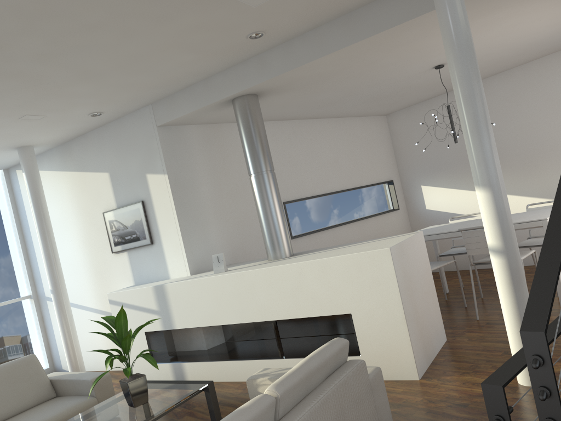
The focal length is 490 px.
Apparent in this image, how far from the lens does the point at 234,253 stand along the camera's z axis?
467 centimetres

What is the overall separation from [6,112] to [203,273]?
1971 millimetres

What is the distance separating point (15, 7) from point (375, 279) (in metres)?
2.43

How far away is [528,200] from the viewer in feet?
17.9

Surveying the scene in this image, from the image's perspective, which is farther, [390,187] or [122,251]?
[390,187]

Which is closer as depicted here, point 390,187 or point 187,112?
point 187,112

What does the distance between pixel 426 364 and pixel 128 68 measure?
2821mm

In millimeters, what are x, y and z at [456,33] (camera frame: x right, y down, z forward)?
(926, -999, 2562)

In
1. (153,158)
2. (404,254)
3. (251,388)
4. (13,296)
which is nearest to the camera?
(251,388)

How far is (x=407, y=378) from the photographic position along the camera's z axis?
10.0 feet

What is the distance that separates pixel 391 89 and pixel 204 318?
2.98 metres

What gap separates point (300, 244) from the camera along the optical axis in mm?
5240

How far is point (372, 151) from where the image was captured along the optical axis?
20.7 feet

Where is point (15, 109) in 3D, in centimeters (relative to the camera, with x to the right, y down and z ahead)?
(-199, -85, 364)

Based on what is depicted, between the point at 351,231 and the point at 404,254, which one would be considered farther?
the point at 351,231

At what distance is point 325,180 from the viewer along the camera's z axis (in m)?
5.63

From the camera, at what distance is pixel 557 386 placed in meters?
1.06

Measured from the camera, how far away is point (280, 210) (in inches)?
156

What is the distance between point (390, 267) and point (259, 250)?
2.06 meters

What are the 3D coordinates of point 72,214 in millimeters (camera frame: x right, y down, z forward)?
(-2170, -96, 5070)

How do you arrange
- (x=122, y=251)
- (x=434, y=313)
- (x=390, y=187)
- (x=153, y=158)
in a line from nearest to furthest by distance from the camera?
(x=434, y=313)
(x=153, y=158)
(x=122, y=251)
(x=390, y=187)

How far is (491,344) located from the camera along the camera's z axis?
335cm

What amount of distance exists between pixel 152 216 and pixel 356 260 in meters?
2.17
